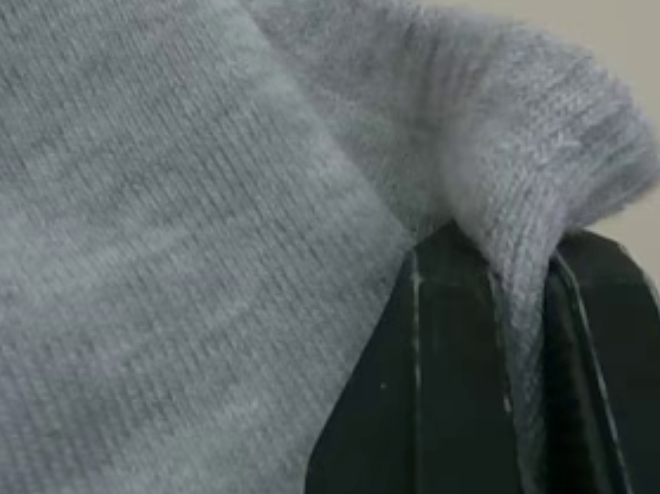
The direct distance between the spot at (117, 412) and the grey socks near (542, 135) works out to 4.5 centimetres.
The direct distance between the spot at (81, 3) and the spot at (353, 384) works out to 5.5 centimetres.
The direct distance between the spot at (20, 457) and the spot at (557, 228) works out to 5.0 centimetres.
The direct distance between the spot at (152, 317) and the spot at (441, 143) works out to 3.3 centimetres.
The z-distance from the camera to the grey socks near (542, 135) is 8.3 centimetres.
